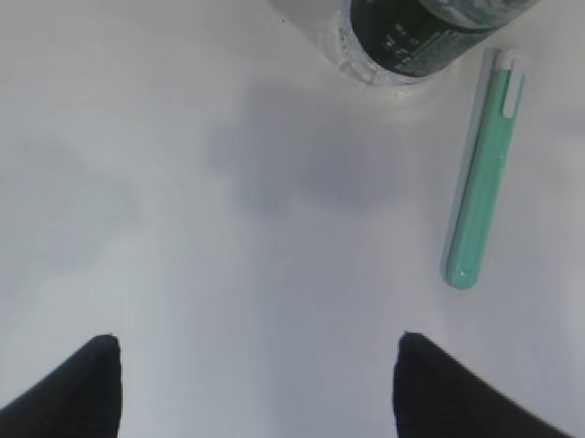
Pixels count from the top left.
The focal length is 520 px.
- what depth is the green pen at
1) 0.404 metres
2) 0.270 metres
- 2
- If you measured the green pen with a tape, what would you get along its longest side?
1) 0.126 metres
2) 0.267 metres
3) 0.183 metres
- 1
